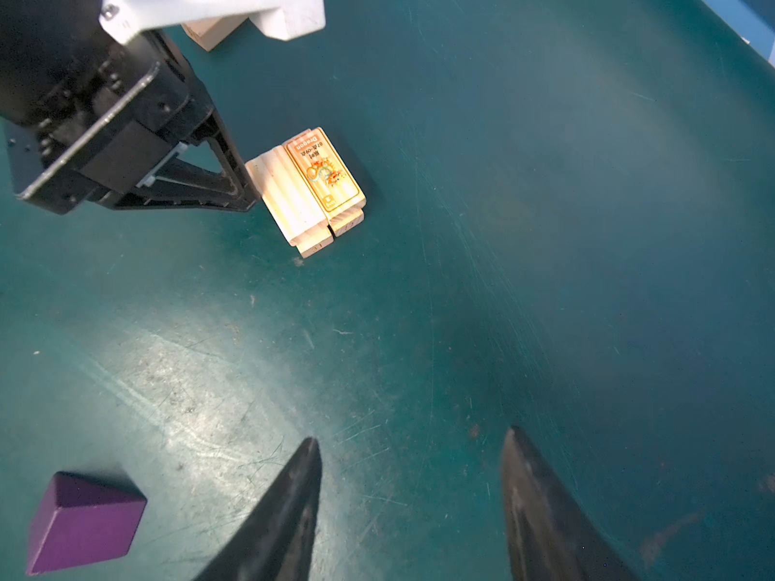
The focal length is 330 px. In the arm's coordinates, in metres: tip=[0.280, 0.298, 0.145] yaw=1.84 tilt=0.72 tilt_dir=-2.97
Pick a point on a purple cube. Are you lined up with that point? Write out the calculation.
Purple cube: pixel (80, 523)
Spot straight below the gripper: (378, 397)
Error right in the picture ≈ -0.160 m
Error up in the picture ≈ -0.055 m
Picture right, in the arm's axes = (cos(yaw), sin(yaw)) = (cos(1.84), sin(1.84)) = (-0.266, 0.964)
Picture up, in the arm's axes = (-sin(yaw), cos(yaw)) = (-0.964, -0.266)
Move = error right * picture right + error up * picture up = -0.160 * (-0.266, 0.964) + (-0.055) * (-0.964, -0.266) = (0.096, -0.140) m
Goal = tip + move = (0.280, 0.298) + (0.096, -0.140) = (0.376, 0.158) m
Distance to move = sqrt(0.096^2 + (-0.140)^2) = 0.170 m
Lined up (within 0.02 m)? 0.170 >= 0.02, so no
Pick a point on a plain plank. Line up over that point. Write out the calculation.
Plain plank: pixel (285, 194)
Spot straight below the gripper: (378, 397)
Error right in the picture ≈ -0.065 m
Error up in the picture ≈ 0.123 m
Picture right, in the arm's axes = (cos(yaw), sin(yaw)) = (cos(1.84), sin(1.84)) = (-0.266, 0.964)
Picture up, in the arm's axes = (-sin(yaw), cos(yaw)) = (-0.964, -0.266)
Move = error right * picture right + error up * picture up = -0.065 * (-0.266, 0.964) + 0.123 * (-0.964, -0.266) = (-0.101, -0.095) m
Goal = tip + move = (0.280, 0.298) + (-0.101, -0.095) = (0.179, 0.203) m
Distance to move = sqrt((-0.101)^2 + (-0.095)^2) = 0.139 m
Lined up before moving (within 0.02 m)? 0.139 >= 0.02, so no
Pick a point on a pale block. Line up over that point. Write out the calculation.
Pale block: pixel (209, 33)
Spot straight below the gripper: (378, 397)
Error right in the picture ≈ -0.138 m
Error up in the picture ≈ 0.258 m
Picture right, in the arm's axes = (cos(yaw), sin(yaw)) = (cos(1.84), sin(1.84)) = (-0.266, 0.964)
Picture up, in the arm's axes = (-sin(yaw), cos(yaw)) = (-0.964, -0.266)
Move = error right * picture right + error up * picture up = -0.138 * (-0.266, 0.964) + 0.258 * (-0.964, -0.266) = (-0.212, -0.202) m
Goal = tip + move = (0.280, 0.298) + (-0.212, -0.202) = (0.068, 0.096) m
Distance to move = sqrt((-0.212)^2 + (-0.202)^2) = 0.293 m
Lined up before moving (within 0.02 m)? 0.293 >= 0.02, so no
